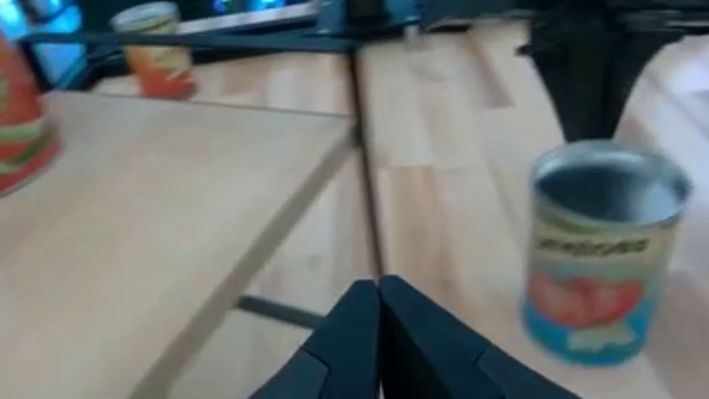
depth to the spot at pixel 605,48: 11.5 inches
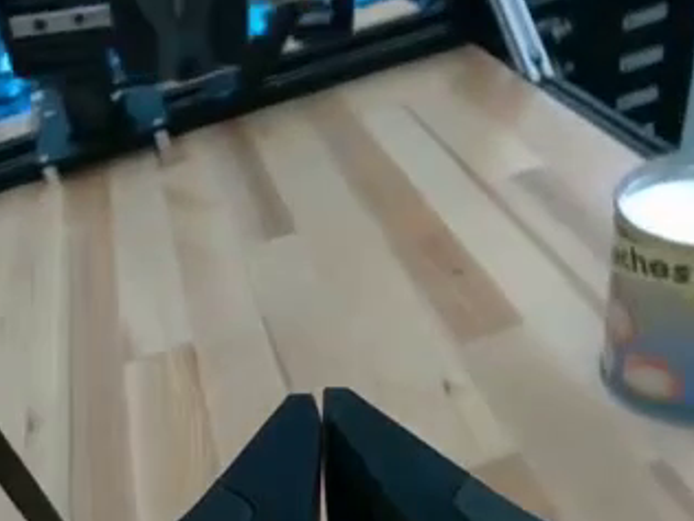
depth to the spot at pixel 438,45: 28.2 inches
